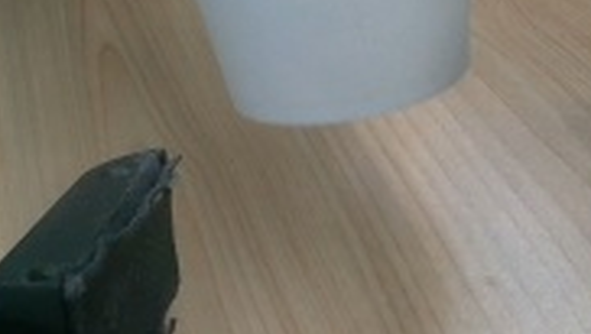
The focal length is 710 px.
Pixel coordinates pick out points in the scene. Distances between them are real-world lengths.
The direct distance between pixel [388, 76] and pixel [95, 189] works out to 6.7 cm.
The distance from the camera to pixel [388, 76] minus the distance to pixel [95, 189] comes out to 4.8 cm.
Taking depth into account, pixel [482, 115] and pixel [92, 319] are 18.2 cm apart.
